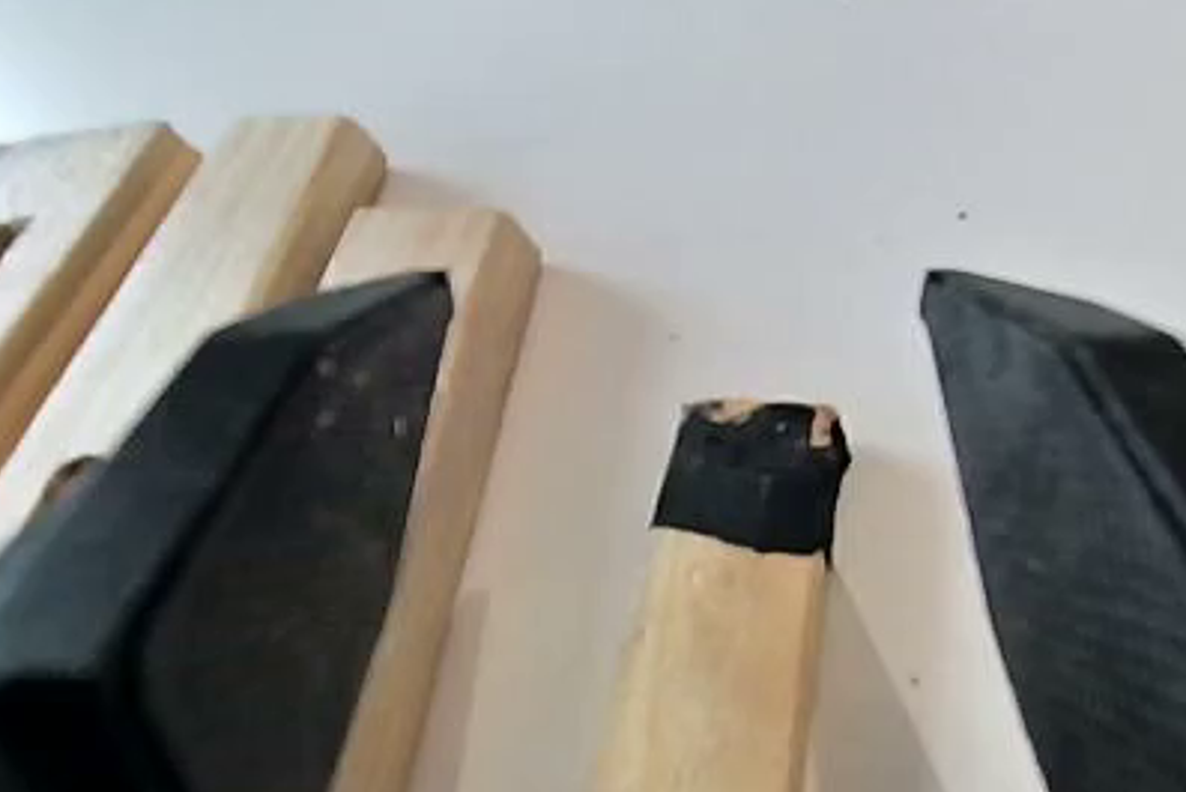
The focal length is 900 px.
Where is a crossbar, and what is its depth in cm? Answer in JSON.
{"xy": [739, 703], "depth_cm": 11.0}
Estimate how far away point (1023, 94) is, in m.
0.186
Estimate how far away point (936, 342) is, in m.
0.099
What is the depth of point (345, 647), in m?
0.076
